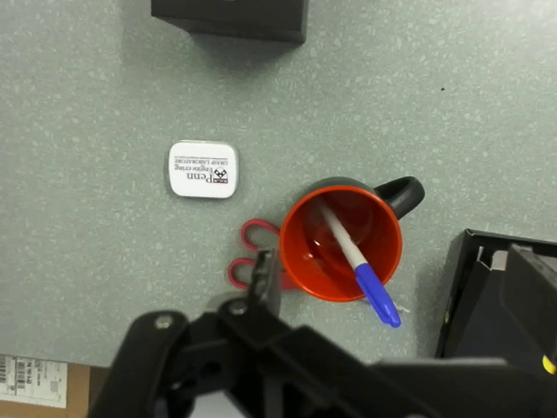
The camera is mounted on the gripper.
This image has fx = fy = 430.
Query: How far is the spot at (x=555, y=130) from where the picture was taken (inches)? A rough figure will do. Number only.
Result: 14
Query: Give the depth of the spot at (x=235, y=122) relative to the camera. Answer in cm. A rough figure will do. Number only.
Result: 38
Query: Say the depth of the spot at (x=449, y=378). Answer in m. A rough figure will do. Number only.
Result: 0.09
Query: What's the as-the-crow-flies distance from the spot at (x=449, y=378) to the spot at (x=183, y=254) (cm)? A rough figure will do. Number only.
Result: 35
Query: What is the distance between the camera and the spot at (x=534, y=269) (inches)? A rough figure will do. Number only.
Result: 5
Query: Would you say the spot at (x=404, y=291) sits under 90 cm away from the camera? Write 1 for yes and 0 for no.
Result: 1
